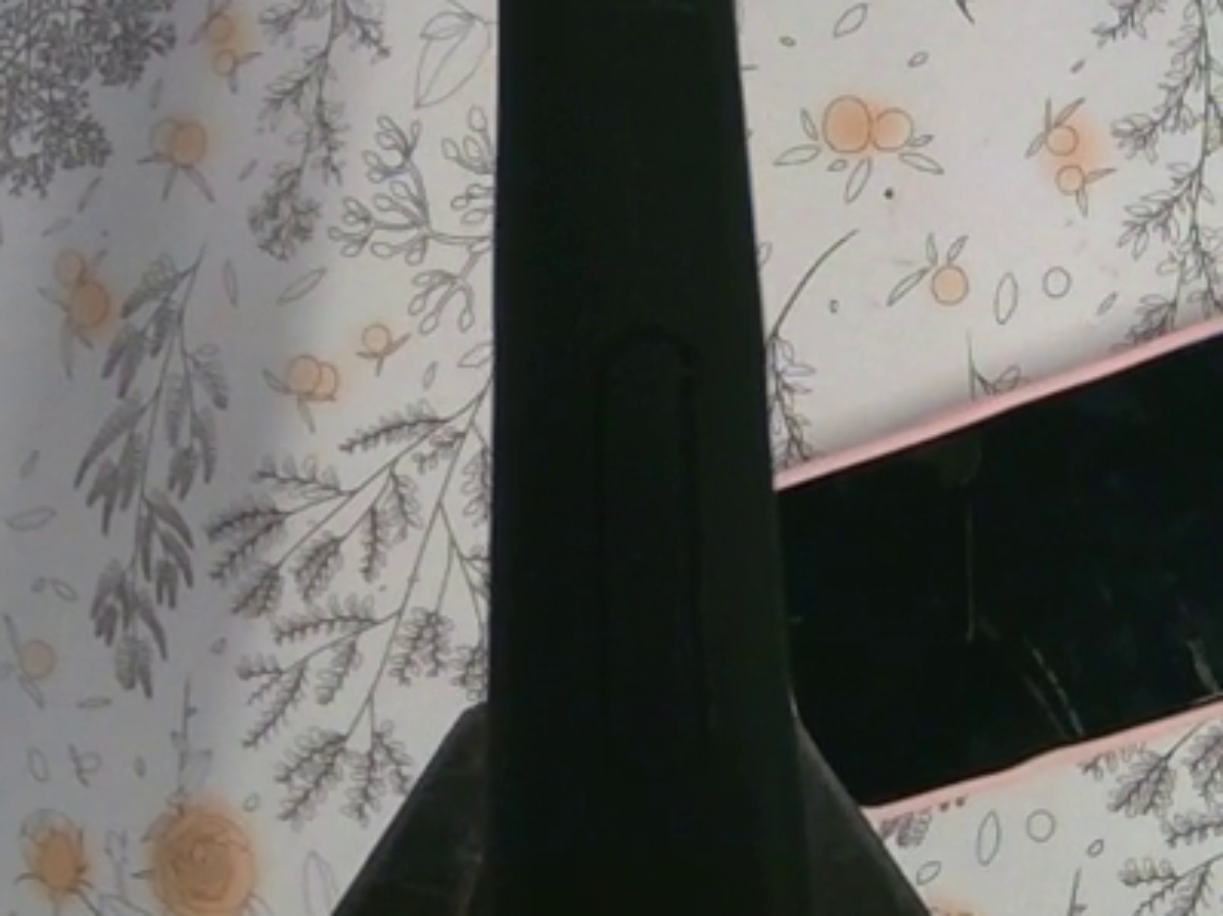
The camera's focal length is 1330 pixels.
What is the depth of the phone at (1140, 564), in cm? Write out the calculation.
Real size ~ 7.2 cm
Edge pixels: (1077, 372), (1190, 712)
Apparent size = sqrt((1190 - 1077)**2 + (712 - 372)**2) = 358 px
Depth = focal length * real size / apparent size = 1330 * 7.2 / 358 = 26.7 cm
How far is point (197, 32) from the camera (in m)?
0.333
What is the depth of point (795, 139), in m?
0.303
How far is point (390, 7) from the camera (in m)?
0.324
